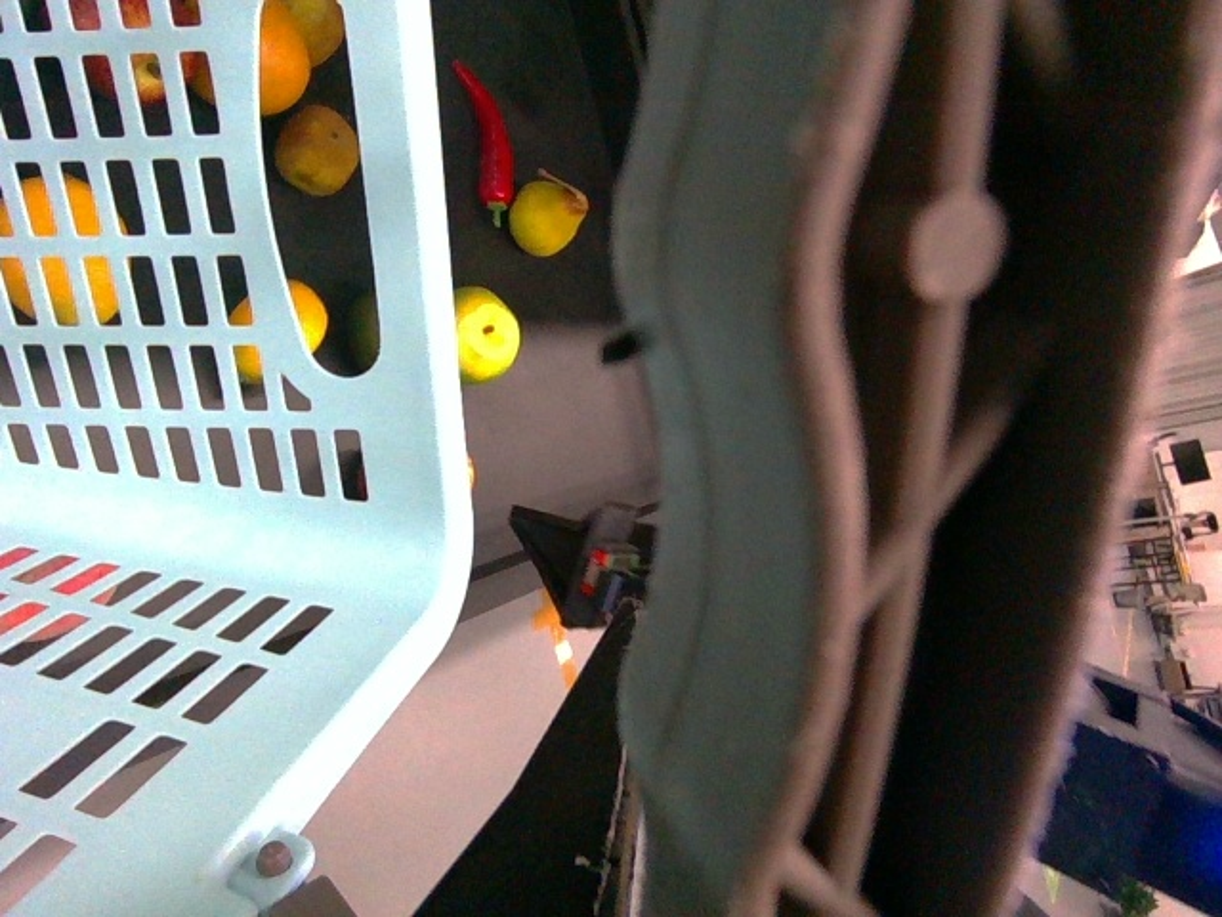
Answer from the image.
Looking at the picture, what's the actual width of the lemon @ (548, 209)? 6.6 cm.
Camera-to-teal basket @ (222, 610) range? 24.0 cm.
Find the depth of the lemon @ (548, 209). 71.0 cm.
